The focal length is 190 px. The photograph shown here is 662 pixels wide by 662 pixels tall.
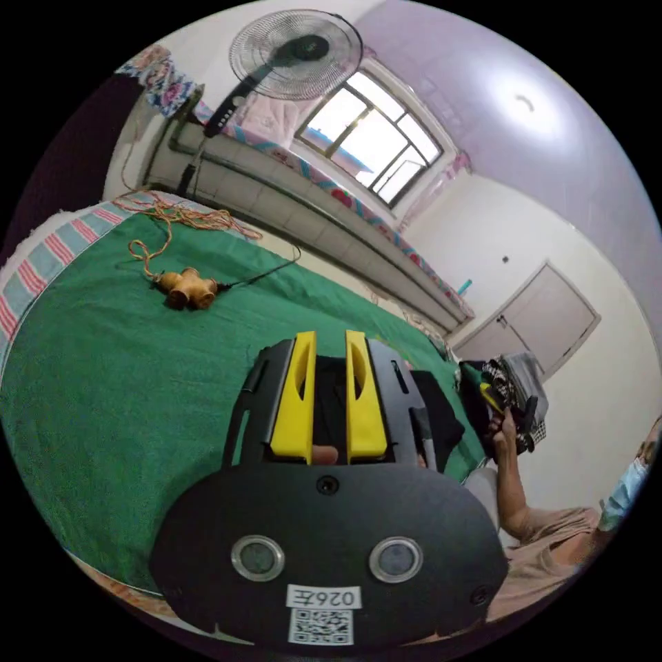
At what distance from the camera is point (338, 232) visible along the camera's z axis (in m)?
1.153

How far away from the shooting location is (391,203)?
10.151ft

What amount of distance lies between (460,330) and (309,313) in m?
2.826

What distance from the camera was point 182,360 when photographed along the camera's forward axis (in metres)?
0.225

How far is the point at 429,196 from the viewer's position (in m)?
2.706

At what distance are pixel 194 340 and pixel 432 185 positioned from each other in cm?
409.6

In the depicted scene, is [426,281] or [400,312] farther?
[426,281]

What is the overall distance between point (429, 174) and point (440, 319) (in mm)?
2872

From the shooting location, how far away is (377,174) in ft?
8.672

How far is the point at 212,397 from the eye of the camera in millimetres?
223

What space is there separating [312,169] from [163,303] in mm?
1019

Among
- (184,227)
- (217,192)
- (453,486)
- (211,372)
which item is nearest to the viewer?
(453,486)

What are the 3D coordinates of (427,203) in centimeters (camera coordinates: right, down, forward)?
(174.7, -247.3, 283.9)

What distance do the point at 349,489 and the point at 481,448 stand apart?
96.1 centimetres

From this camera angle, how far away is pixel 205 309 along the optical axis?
1.011 feet

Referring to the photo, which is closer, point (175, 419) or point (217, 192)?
point (175, 419)

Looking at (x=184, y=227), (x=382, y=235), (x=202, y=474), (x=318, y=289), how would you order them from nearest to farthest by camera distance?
(x=202, y=474) < (x=184, y=227) < (x=318, y=289) < (x=382, y=235)

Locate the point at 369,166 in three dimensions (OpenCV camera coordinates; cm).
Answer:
(61.9, -288.2, 250.2)

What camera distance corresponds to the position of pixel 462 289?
8.238 feet

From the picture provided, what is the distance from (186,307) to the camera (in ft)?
0.919

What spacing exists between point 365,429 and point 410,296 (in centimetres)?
195.4

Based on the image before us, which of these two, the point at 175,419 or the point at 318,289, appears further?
the point at 318,289

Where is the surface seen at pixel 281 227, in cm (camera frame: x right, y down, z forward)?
(-31.3, -65.9, 104.5)
